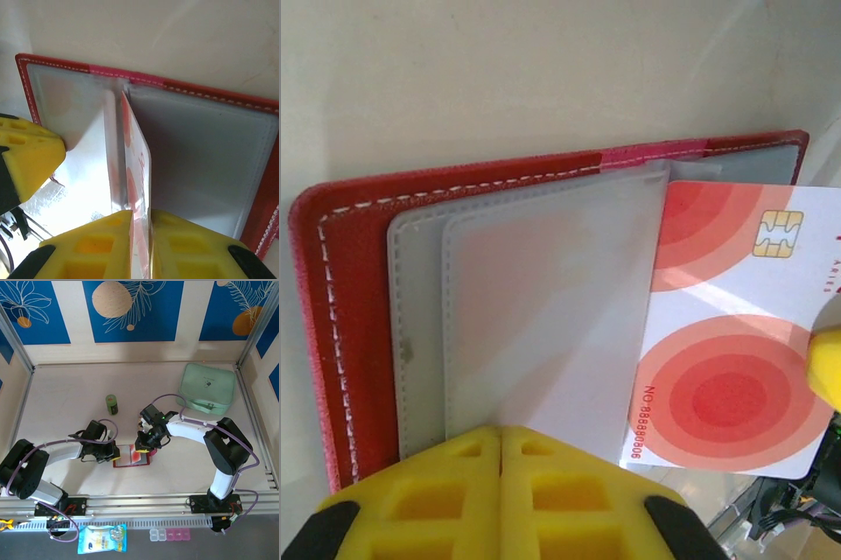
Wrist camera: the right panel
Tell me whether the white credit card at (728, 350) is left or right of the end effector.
Right
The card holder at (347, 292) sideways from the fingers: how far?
Left: 2.1 cm
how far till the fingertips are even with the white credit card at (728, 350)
Roughly 2.9 cm
